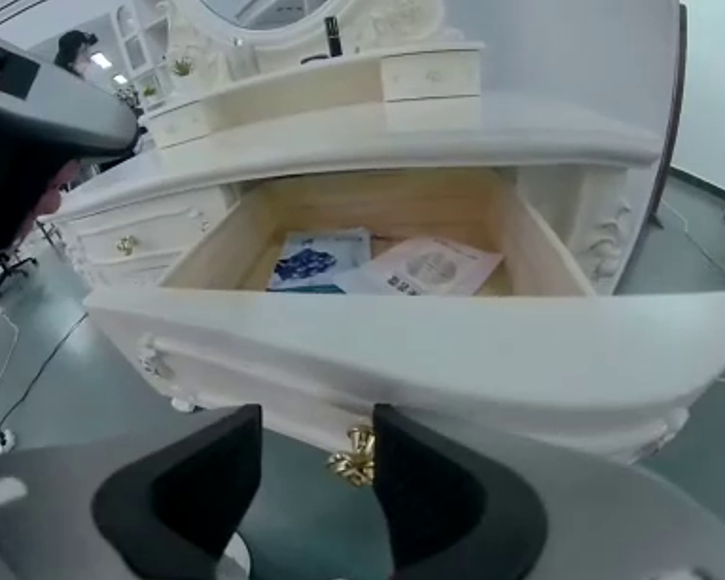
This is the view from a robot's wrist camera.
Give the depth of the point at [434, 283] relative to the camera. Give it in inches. About 11.1 inches.
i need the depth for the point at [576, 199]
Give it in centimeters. It's about 26.9 centimeters away.
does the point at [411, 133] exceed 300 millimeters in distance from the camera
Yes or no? no
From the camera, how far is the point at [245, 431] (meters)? Estimated at 0.088 meters.
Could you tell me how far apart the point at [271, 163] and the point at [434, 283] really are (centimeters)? Roughly 20.3 centimeters in a straight line.
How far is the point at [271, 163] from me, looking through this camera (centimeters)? About 26.4 centimeters from the camera.
